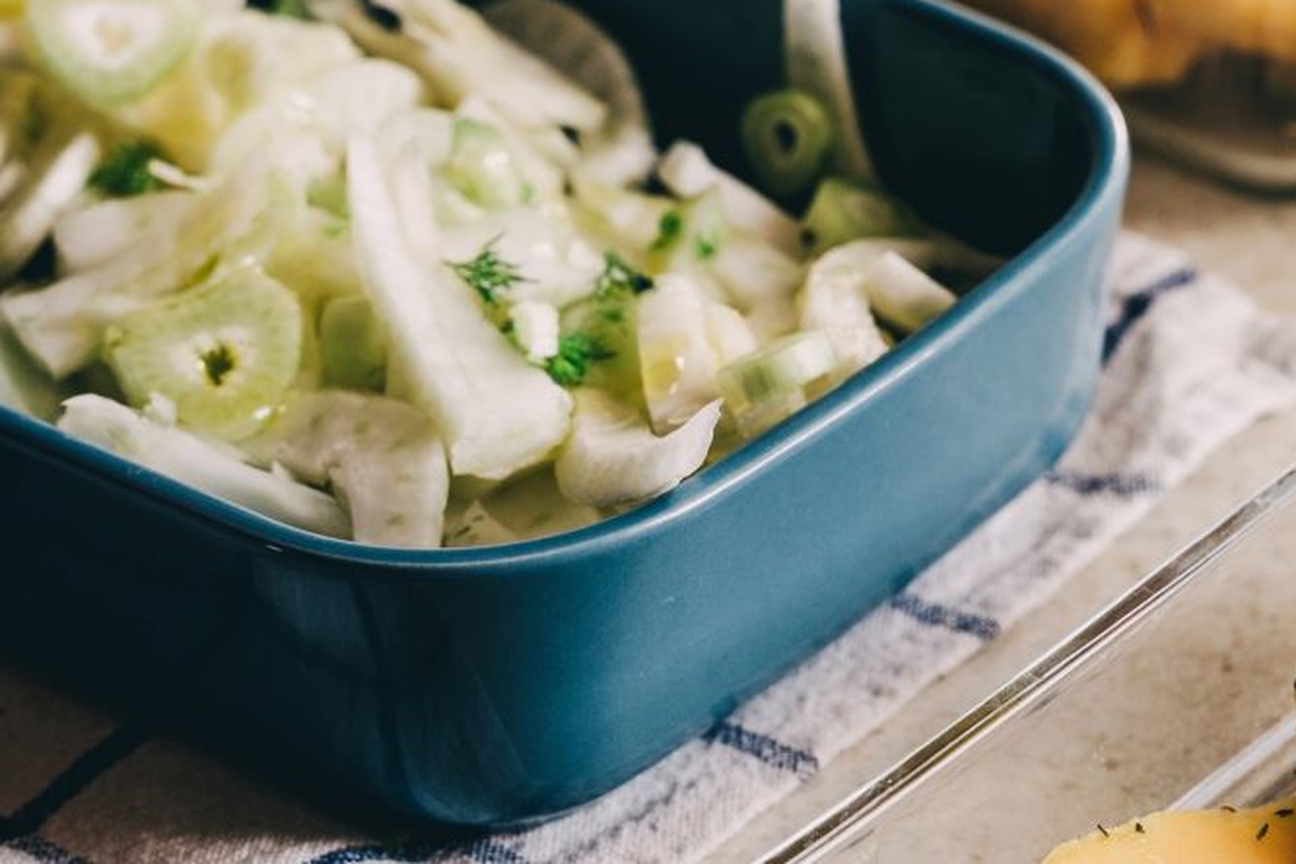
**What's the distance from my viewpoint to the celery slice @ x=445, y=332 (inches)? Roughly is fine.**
20 inches

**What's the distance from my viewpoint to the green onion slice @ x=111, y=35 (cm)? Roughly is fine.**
55 centimetres

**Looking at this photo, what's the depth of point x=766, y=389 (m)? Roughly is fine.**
0.50 metres

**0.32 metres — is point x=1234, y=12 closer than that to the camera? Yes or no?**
no

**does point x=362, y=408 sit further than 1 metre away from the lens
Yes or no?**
no

